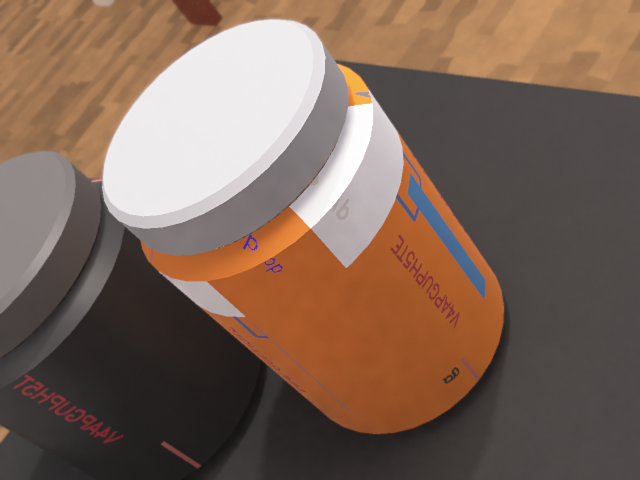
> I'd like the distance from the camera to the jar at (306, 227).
That's 18.8 centimeters.
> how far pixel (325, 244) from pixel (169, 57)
Approximately 252.0 centimeters.
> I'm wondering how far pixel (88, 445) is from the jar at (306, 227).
12.1 centimeters
